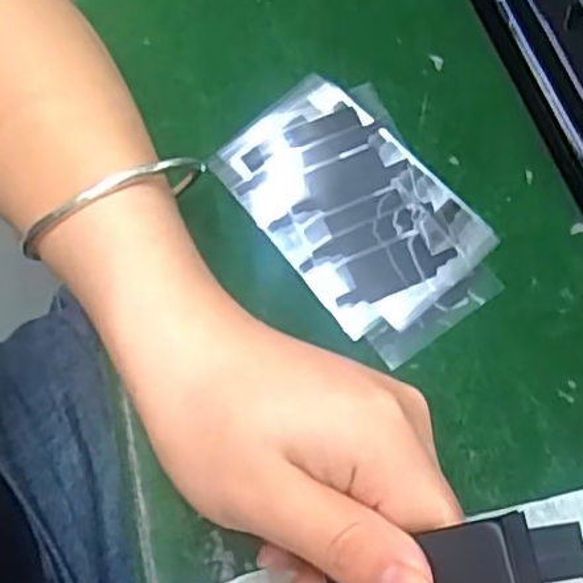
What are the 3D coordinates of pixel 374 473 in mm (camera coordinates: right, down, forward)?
(21, 46, 189)

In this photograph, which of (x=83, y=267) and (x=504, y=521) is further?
(x=83, y=267)

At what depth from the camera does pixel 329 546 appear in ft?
0.603

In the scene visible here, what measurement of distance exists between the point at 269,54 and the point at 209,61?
0.026 m

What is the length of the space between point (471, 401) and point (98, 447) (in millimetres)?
306

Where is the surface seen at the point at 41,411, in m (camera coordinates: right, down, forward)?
(-0.161, 0.078, 0.512)

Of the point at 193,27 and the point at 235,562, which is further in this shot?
the point at 193,27

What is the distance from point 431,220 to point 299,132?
67 mm

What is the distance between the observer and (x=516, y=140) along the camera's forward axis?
1.029 feet

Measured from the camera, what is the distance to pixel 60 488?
0.490 m

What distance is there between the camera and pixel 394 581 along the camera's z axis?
178 millimetres

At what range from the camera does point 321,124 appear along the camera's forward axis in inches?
12.55

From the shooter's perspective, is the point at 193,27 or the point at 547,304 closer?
the point at 547,304

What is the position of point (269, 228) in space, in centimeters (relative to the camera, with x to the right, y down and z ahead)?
(-0.8, -2.5, 30.3)

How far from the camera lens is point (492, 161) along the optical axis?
31.1 centimetres

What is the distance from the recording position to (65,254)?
9.75 inches

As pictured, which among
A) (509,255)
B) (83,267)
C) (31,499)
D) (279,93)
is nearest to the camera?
(83,267)

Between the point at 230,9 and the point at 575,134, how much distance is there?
0.161 meters

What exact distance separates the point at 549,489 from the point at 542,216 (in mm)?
109

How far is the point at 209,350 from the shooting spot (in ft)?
0.695

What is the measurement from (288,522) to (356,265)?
0.131 meters

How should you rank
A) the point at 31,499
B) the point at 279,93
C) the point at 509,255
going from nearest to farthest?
the point at 509,255
the point at 279,93
the point at 31,499

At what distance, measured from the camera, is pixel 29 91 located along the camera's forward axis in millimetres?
261
